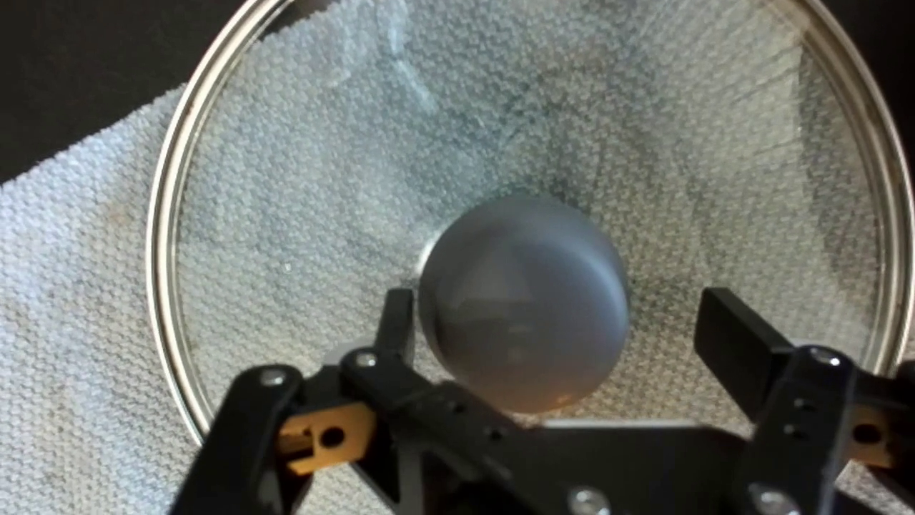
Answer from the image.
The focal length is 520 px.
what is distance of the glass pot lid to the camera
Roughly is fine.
190 millimetres.
